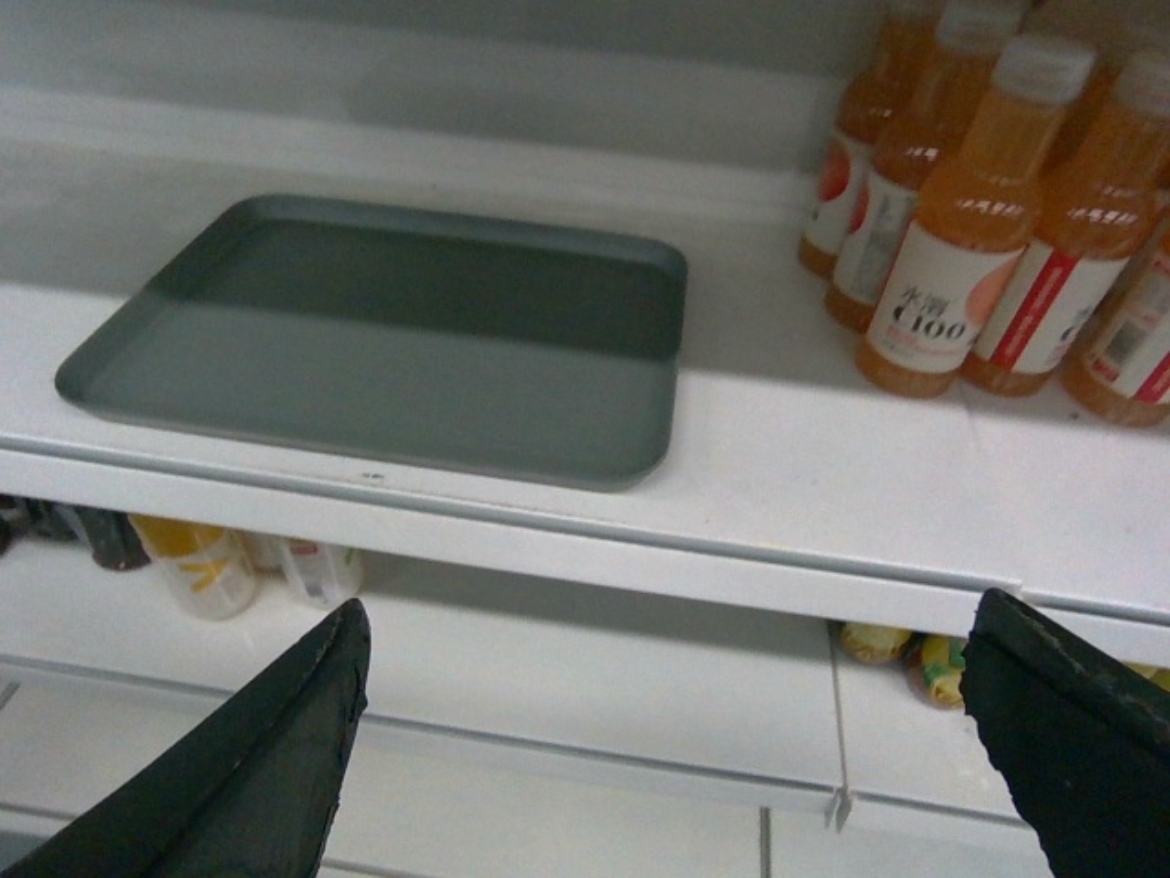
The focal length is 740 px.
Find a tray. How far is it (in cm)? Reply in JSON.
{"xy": [498, 355], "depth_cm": 45.9}
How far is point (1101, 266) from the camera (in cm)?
40.1
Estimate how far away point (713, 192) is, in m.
0.573
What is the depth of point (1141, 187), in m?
0.386
